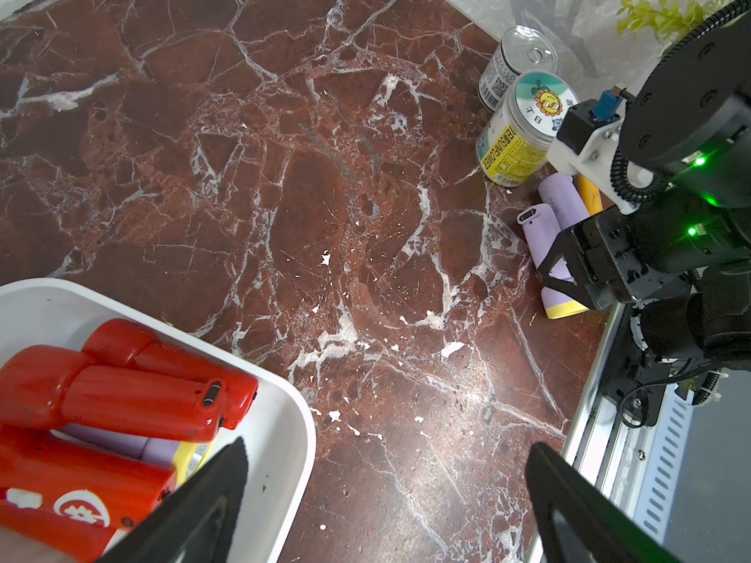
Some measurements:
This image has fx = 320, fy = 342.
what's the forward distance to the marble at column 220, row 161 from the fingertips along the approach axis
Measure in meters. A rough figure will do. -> 0.28
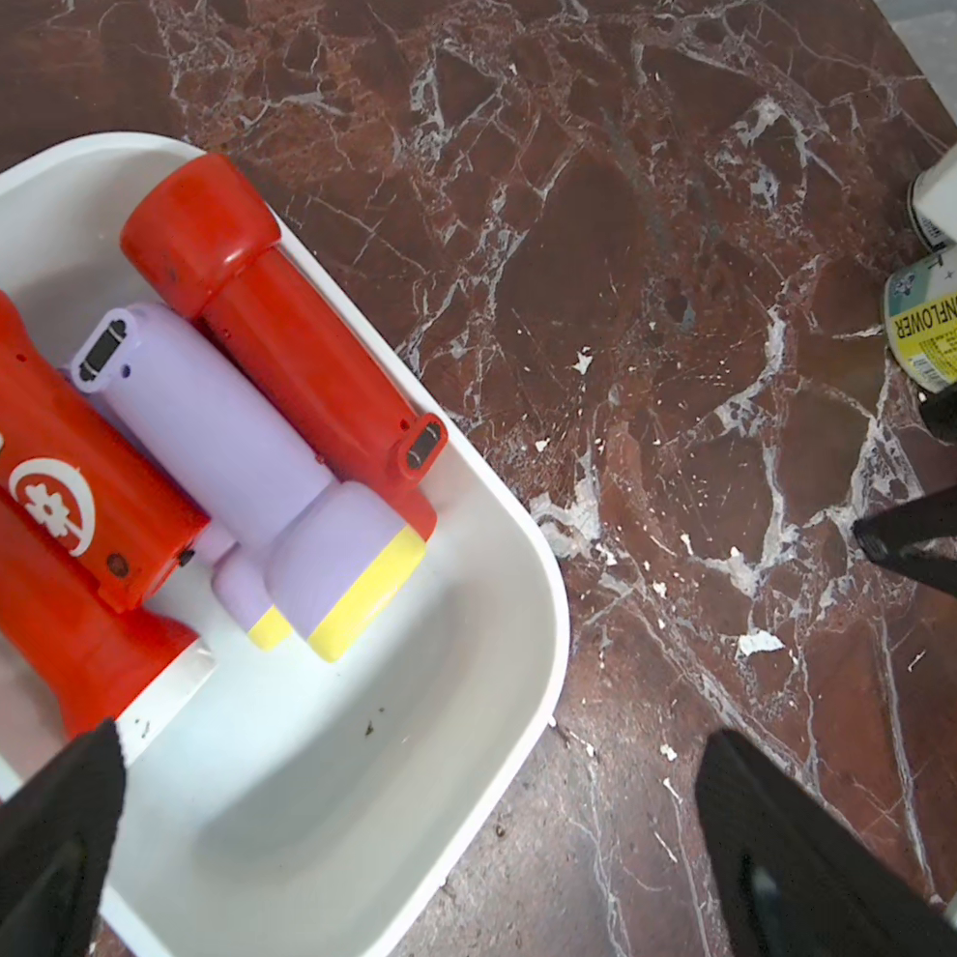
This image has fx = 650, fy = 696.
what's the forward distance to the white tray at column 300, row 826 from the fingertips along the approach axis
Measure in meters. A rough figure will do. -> 0.09
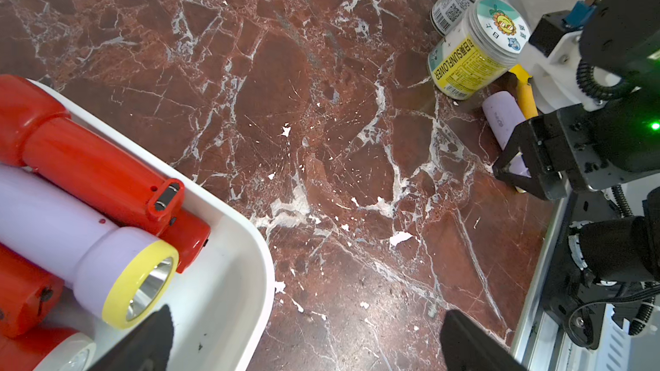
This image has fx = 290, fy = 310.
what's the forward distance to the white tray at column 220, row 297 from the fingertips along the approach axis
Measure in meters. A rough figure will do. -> 0.10
